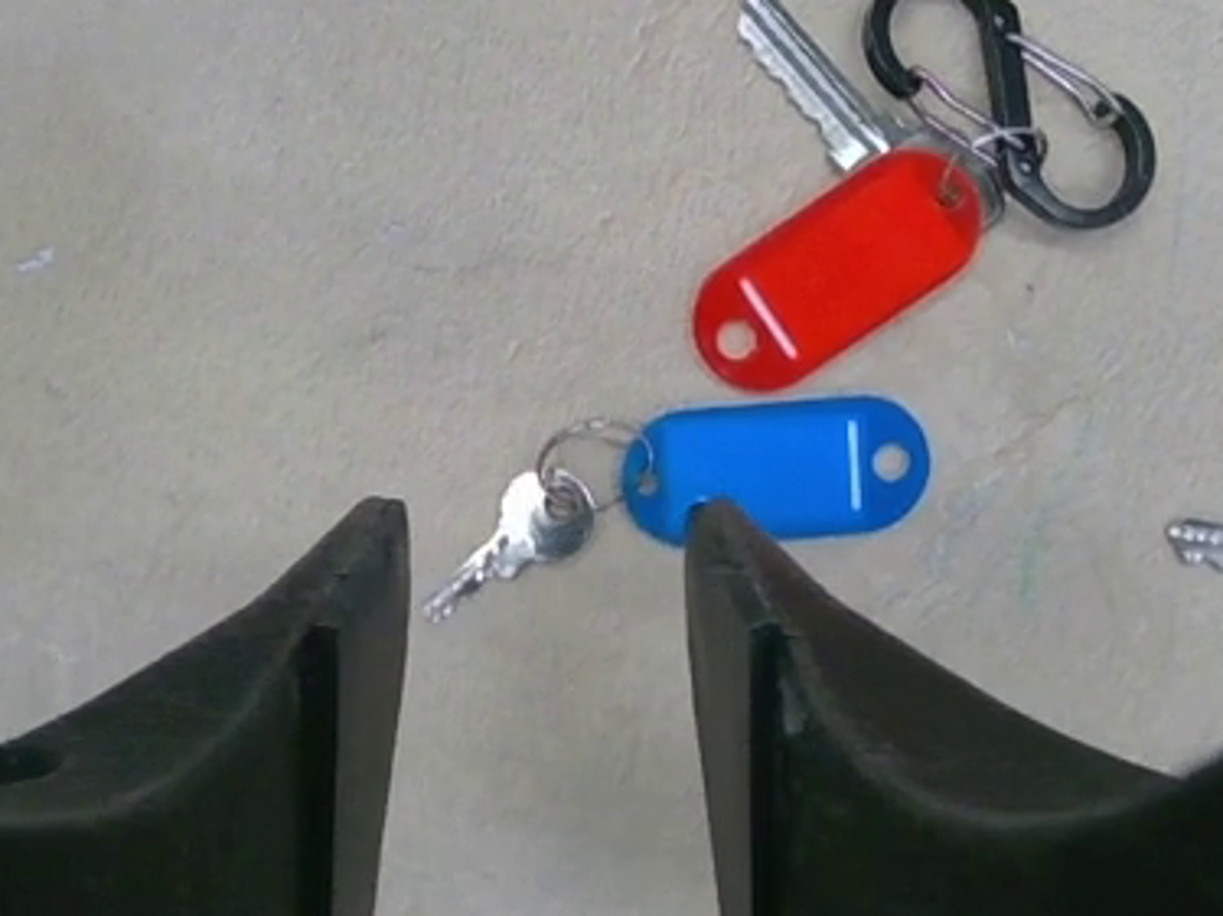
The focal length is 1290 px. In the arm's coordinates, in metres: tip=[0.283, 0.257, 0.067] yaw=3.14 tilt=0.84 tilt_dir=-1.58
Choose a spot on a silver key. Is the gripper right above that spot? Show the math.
Silver key: pixel (546, 519)
Where the gripper would land: (547, 474)
Gap right in the picture ≈ -0.001 m
Gap up in the picture ≈ -0.007 m
Picture right, in the arm's axes = (cos(yaw), sin(yaw)) = (cos(3.14), sin(3.14)) = (-1.000, 0.002)
Picture up, in the arm's axes = (-sin(yaw), cos(yaw)) = (-0.002, -1.000)
Move = gap right × picture right + gap up × picture up = -0.001 × (-1.000, 0.002) + (-0.007) × (-0.002, -1.000) = (0.001, 0.007) m
Target = tip + move = (0.283, 0.257) + (0.001, 0.007) = (0.284, 0.264) m
Length of the move = √(0.001² + 0.007²) = 0.007 m
Lined up (within 0.02 m)? 0.007 < 0.02, so yes
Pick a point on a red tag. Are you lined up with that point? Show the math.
Red tag: pixel (885, 236)
Where the gripper would land: (547, 474)
Gap right in the picture ≈ 0.052 m
Gap up in the picture ≈ 0.037 m
Picture right, in the arm's axes = (cos(yaw), sin(yaw)) = (cos(3.14), sin(3.14)) = (-1.000, 0.002)
Picture up, in the arm's axes = (-sin(yaw), cos(yaw)) = (-0.002, -1.000)
Move = gap right × picture right + gap up × picture up = 0.052 × (-1.000, 0.002) + 0.037 × (-0.002, -1.000) = (-0.052, -0.037) m
Target = tip + move = (0.283, 0.257) + (-0.052, -0.037) = (0.231, 0.220) m
Length of the move = √((-0.052)² + (-0.037)²) = 0.064 m
Lined up (within 0.02 m)? 0.064 ≥ 0.02, so no
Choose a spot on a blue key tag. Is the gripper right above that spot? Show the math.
Blue key tag: pixel (820, 464)
Where the gripper would land: (547, 474)
Gap right in the picture ≈ 0.043 m
Gap up in the picture ≈ 0.001 m
Picture right, in the arm's axes = (cos(yaw), sin(yaw)) = (cos(3.14), sin(3.14)) = (-1.000, 0.002)
Picture up, in the arm's axes = (-sin(yaw), cos(yaw)) = (-0.002, -1.000)
Move = gap right × picture right + gap up × picture up = 0.043 × (-1.000, 0.002) + 0.001 × (-0.002, -1.000) = (-0.043, -0.001) m
Target = tip + move = (0.283, 0.257) + (-0.043, -0.001) = (0.240, 0.256) m
Length of the move = √((-0.043)² + (-0.001)²) = 0.043 m
Lined up (within 0.02 m)? 0.043 ≥ 0.02, so no
